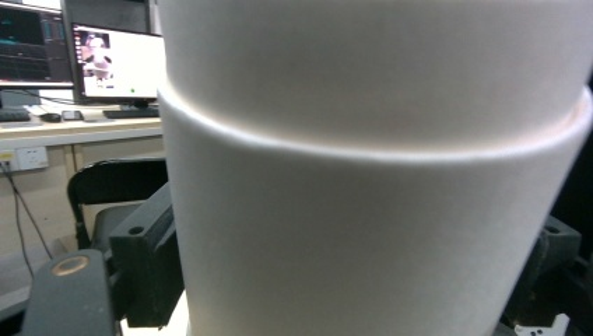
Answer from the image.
Operator: Estimate the distance between the camera and the cup wall seen at (364,210). (Unit: m)
Robot: 0.04
Operator: Estimate the distance between the camera and the spot at pixel (120,88). (Unit: m)
Robot: 1.63
Operator: Estimate the distance between the camera and the spot at pixel (24,74). (Unit: m)
Robot: 1.37
Operator: Estimate the distance between the camera and the chair seen at (105,189). (Unit: m)
Robot: 0.93
